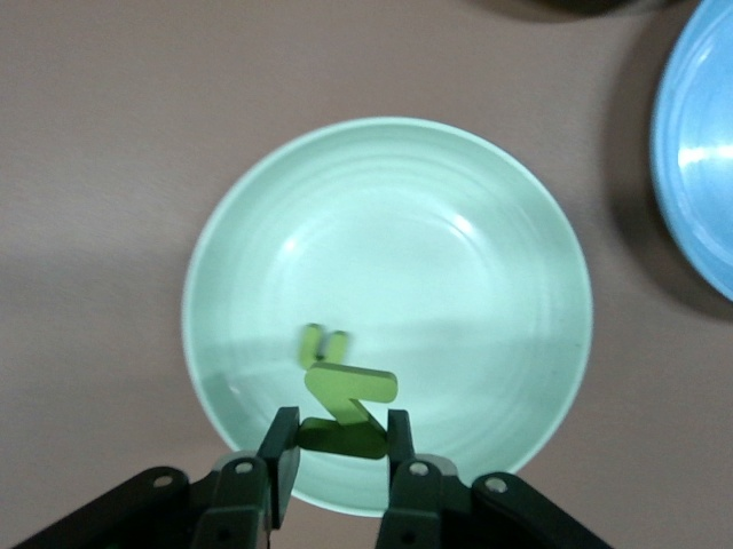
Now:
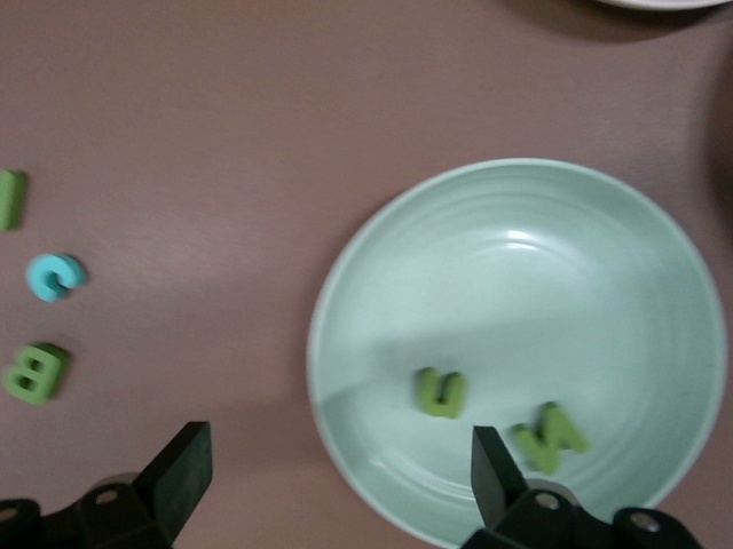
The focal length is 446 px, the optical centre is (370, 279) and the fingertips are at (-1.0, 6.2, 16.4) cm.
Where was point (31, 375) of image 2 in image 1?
out of view
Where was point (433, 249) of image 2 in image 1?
[328, 206]
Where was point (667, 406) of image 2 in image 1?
[538, 383]
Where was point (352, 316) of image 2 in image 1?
[236, 265]
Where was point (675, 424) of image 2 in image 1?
[543, 400]
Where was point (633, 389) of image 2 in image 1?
[512, 365]
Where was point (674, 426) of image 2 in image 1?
[542, 401]
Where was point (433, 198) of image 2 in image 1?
[328, 151]
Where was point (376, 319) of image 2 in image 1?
[263, 271]
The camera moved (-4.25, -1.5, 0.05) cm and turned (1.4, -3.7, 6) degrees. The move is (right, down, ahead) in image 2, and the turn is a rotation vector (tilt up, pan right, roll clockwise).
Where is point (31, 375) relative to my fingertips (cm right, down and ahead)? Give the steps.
Same point in image 1: out of view, so can't triangulate
Estimated depth ≈ 23.9 cm
Right of the camera ≈ -18.4 cm
Down from the camera ≈ 5.2 cm
From the fingertips = (right, down, depth) - fingertips = (-18.4, 5.2, 23.9) - (-1.0, 6.2, 16.4) = (-17.4, -1.0, 7.5) cm
Would closing now pinch that exact spot? no
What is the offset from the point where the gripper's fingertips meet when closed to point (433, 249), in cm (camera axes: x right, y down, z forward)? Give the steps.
Same point in image 1: (328, 206)
Lens distortion: small
Corrected for the turn = (328, 206) rotated by (-1.4, 3.7, -6) degrees = (350, 221)
Parallax in x = 350 - 433 = -83 px
Pixels from centre = 350 - 370 = -20 px
Depth = (focal length × move right - pixels from centre × move ahead) / parallax = (446 × (-4.25) - (-20) × 0.05) / (-83) = (-1895.5 - (-1)) / (-83) = -1894.5 / (-83) = 22.8 cm
Right of the camera = (x - centre x) × depth / focal length = (433 - 370) × 22.8 / 446 = 3.2 cm
Down from the camera = (y - centre y) × depth / focal length = (249 - 279) × 22.8 / 446 = -1.5 cm
From the fingertips = (right, down, depth) - fingertips = (3.2, -1.5, 22.8) - (-1.0, 6.2, 16.4) = (4.2, -7.7, 6.4) cm
Would closing now pinch that exact spot? no
